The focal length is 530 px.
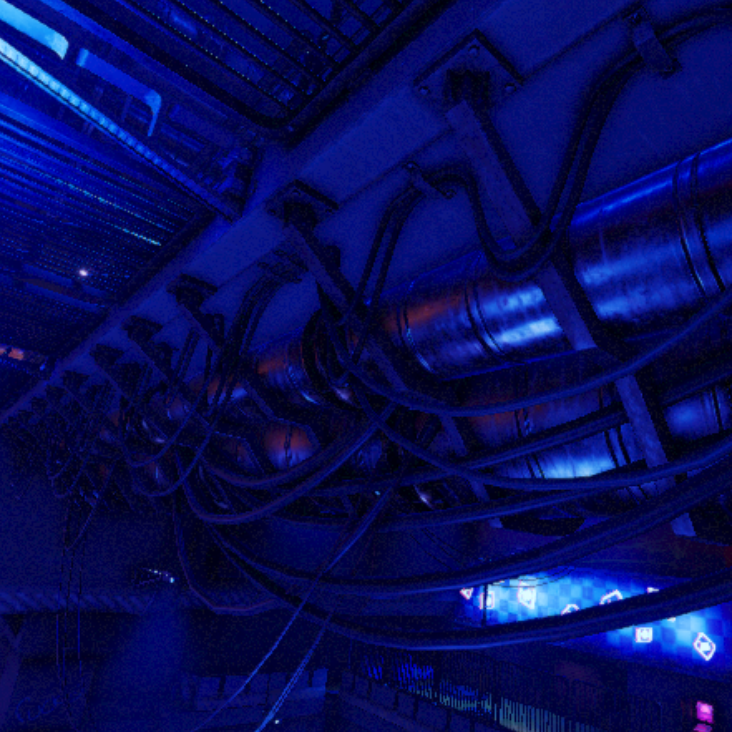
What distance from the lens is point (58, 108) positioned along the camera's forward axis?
24.6 feet

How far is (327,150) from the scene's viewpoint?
318cm

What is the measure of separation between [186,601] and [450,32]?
69.5 feet

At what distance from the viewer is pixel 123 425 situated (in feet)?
25.0

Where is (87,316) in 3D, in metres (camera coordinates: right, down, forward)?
(-3.71, -0.67, 7.56)

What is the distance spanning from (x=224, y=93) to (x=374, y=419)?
2193 mm

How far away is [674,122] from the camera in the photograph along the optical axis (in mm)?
2654

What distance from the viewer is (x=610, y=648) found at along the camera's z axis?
19.0 meters

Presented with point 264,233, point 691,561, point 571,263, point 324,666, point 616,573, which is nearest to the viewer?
point 571,263

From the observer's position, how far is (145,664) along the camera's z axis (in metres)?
19.0

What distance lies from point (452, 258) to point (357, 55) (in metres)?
1.73

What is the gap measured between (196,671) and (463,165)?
2199 cm

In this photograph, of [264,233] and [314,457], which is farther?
[314,457]

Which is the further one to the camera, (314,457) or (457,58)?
(314,457)

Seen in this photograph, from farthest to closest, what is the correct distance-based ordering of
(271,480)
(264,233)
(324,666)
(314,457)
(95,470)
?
(324,666), (95,470), (271,480), (314,457), (264,233)

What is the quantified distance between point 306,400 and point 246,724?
1839 cm

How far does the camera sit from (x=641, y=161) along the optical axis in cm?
294

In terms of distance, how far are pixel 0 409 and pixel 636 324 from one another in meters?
16.1

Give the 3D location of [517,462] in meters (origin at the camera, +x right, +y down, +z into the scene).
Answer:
(1.22, 0.77, 4.12)

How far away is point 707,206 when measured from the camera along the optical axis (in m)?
2.28

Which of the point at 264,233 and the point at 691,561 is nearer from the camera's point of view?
the point at 264,233

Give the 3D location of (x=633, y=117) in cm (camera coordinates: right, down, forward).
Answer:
(140, -130, 267)

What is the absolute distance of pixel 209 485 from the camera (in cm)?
882
